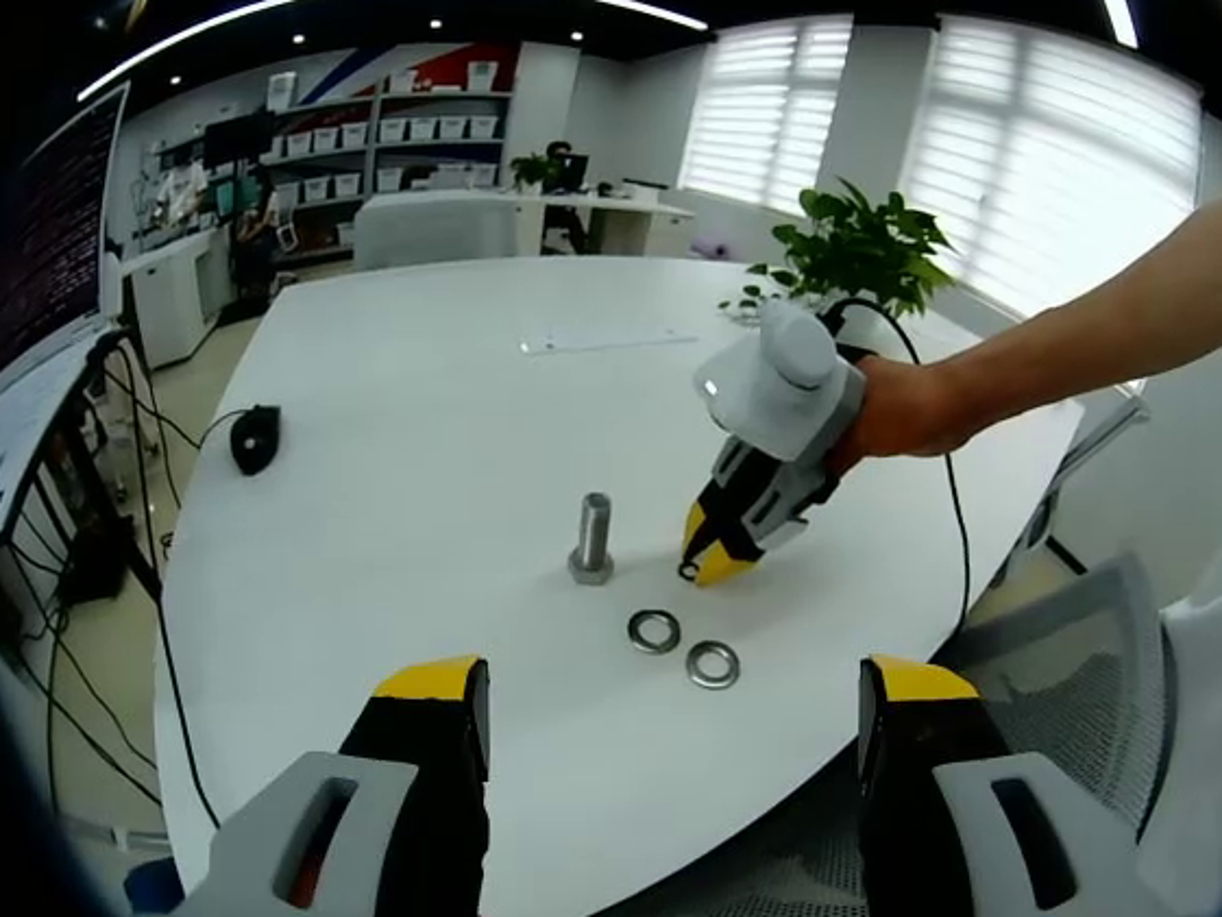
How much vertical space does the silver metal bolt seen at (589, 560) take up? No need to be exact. 7 centimeters.
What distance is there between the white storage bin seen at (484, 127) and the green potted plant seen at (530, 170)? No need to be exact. 178 centimeters.
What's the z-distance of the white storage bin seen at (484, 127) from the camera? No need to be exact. 349 centimeters.
